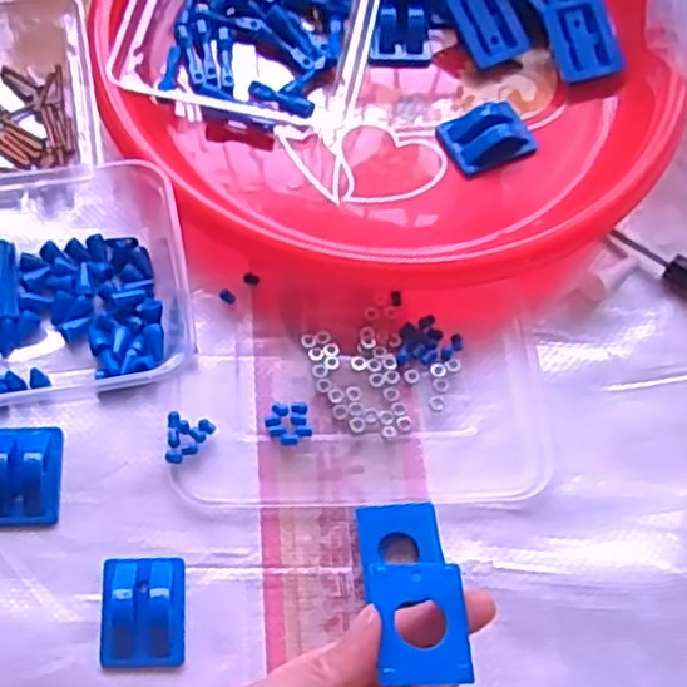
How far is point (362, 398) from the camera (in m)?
0.38
